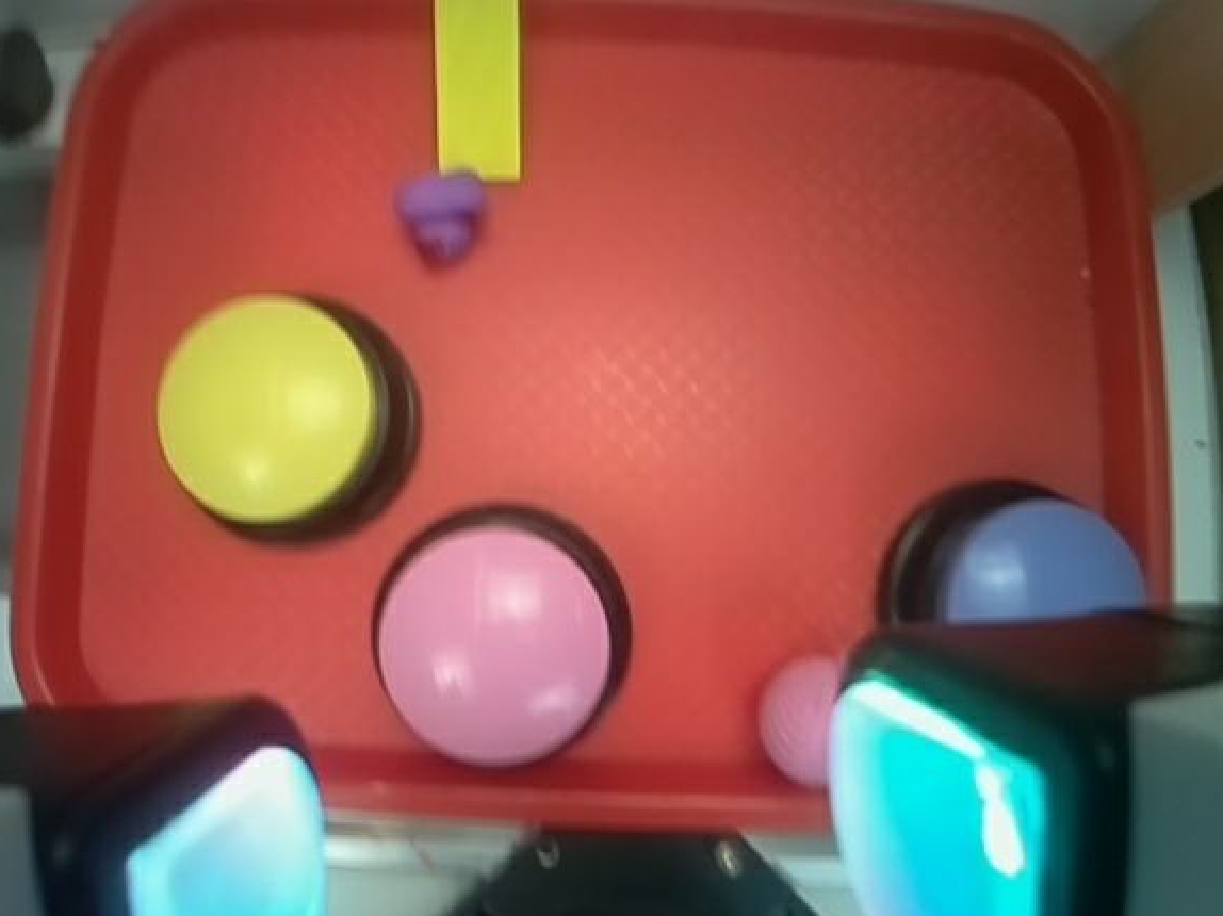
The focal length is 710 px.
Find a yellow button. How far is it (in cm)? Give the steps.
Location: (269, 410)
Edge pixels: (189, 491), (347, 333)
Size in the image = sqrt((347 - 189)^2 + (491 - 333)^2) = 223 px
Actual size: about 6.8 cm
Distance from the camera = focal length * actual size / size in the image = 710 * 6.8 / 223 = 21.7 cm
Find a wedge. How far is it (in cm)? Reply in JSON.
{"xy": [478, 77], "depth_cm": 23.9}
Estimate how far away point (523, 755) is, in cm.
20.7
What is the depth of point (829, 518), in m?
0.243
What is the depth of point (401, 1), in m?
0.246
